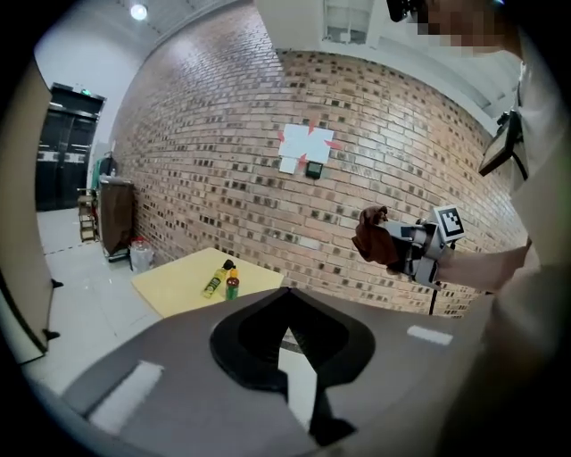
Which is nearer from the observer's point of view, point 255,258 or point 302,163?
point 302,163

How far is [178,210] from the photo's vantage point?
102.9 centimetres

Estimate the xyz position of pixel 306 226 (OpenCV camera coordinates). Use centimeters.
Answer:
(11.4, 1.3, 80.3)

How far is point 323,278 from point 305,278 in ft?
0.38

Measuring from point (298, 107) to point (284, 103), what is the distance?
10.7 cm

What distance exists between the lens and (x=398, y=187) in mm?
659

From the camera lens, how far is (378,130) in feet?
2.09

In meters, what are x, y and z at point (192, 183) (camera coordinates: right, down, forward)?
(-0.790, -0.337, 0.959)

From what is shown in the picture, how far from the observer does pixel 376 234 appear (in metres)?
0.22

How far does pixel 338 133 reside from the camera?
69.4 cm

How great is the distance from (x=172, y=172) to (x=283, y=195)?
1128mm

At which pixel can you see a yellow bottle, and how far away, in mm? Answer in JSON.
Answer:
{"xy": [214, 284], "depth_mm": 484}

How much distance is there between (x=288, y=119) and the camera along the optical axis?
0.74 metres

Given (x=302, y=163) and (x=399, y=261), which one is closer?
(x=399, y=261)

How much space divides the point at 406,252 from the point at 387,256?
0.04 meters

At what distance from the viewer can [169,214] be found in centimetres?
106.7

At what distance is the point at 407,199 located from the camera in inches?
25.70
